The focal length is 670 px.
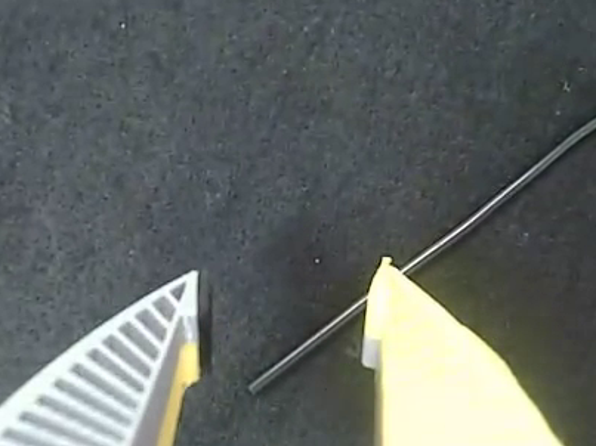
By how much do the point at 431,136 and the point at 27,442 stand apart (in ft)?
0.386

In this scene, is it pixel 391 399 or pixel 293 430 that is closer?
pixel 391 399

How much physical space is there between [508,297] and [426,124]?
4.7cm

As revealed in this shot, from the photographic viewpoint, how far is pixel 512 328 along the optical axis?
17.4 centimetres

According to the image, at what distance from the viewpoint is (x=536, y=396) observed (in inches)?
6.94

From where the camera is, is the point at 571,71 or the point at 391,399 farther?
the point at 571,71

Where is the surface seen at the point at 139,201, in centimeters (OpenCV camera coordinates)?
(-3.8, -0.5, 15.9)

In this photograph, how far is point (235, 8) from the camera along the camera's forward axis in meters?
0.159

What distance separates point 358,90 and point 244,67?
0.028 m

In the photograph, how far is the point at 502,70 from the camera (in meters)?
0.169

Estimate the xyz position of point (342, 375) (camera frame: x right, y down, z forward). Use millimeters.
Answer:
(11, 37, 169)

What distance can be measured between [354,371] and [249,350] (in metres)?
0.026

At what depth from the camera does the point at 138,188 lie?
0.159 meters

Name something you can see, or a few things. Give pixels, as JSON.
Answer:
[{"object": "thin black cable", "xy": [462, 232]}]

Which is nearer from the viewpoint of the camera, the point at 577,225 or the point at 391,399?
the point at 391,399

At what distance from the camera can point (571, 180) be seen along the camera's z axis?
173 mm

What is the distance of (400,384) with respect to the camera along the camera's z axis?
100 mm

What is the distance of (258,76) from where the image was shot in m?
0.161
